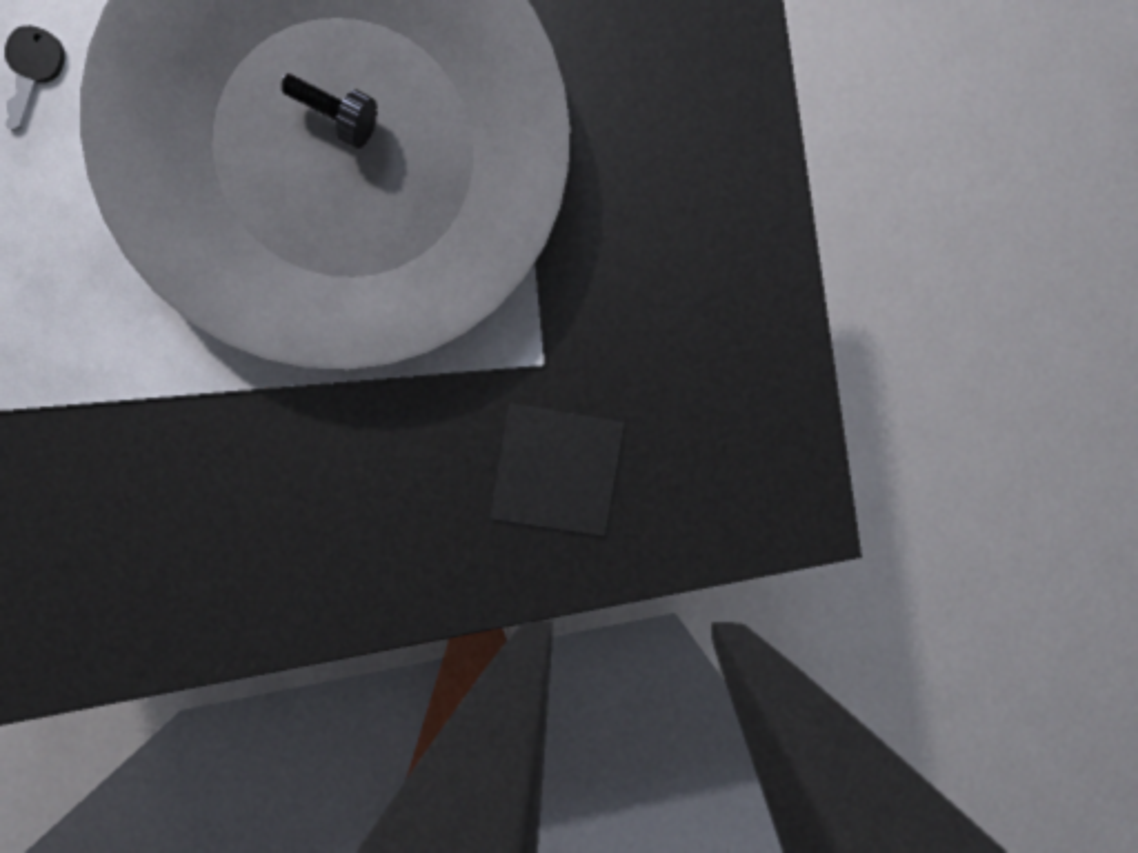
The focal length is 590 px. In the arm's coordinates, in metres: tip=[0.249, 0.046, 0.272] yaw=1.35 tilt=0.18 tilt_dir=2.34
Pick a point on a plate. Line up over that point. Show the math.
Plate: at (307, 201)
Spot straight below the gripper: (562, 485)
Offset right in the picture ~ -0.125 m
Offset up in the picture ~ 0.143 m
Picture right, in the arm's axes = (cos(yaw), sin(yaw)) = (cos(1.35), sin(1.35)) = (0.219, 0.976)
Picture up, in the arm's axes = (-sin(yaw), cos(yaw)) = (-0.976, 0.219)
Move = offset right * picture right + offset up * picture up = -0.125 * (0.219, 0.976) + 0.143 * (-0.976, 0.219) = (-0.167, -0.091) m
Target = tip + move = (0.249, 0.046) + (-0.167, -0.091) = (0.082, -0.045) m
Distance to move = sqrt((-0.167)**2 + (-0.091)**2) = 0.190 m
Lined up before the move (within 0.02 m)? 0.190 >= 0.02, so no
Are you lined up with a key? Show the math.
Key: at (30, 67)
Spot straight below the gripper: (562, 485)
Offset right in the picture ~ -0.253 m
Offset up in the picture ~ 0.203 m
Picture right, in the arm's axes = (cos(yaw), sin(yaw)) = (cos(1.35), sin(1.35)) = (0.219, 0.976)
Picture up, in the arm's axes = (-sin(yaw), cos(yaw)) = (-0.976, 0.219)
Move = offset right * picture right + offset up * picture up = -0.253 * (0.219, 0.976) + 0.203 * (-0.976, 0.219) = (-0.254, -0.202) m
Target = tip + move = (0.249, 0.046) + (-0.254, -0.202) = (-0.005, -0.156) m
Distance to move = sqrt((-0.254)**2 + (-0.202)**2) = 0.325 m
Lined up (within 0.02 m)? 0.325 >= 0.02, so no
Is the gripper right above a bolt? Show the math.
Bolt: at (347, 114)
Spot straight below the gripper: (562, 485)
Offset right in the picture ~ -0.099 m
Offset up in the picture ~ 0.175 m
Picture right, in the arm's axes = (cos(yaw), sin(yaw)) = (cos(1.35), sin(1.35)) = (0.219, 0.976)
Picture up, in the arm's axes = (-sin(yaw), cos(yaw)) = (-0.976, 0.219)
Move = offset right * picture right + offset up * picture up = -0.099 * (0.219, 0.976) + 0.175 * (-0.976, 0.219) = (-0.192, -0.058) m
Target = tip + move = (0.249, 0.046) + (-0.192, -0.058) = (0.057, -0.012) m
Distance to move = sqrt((-0.192)**2 + (-0.058)**2) = 0.201 m
Lined up (within 0.02 m)? 0.201 >= 0.02, so no
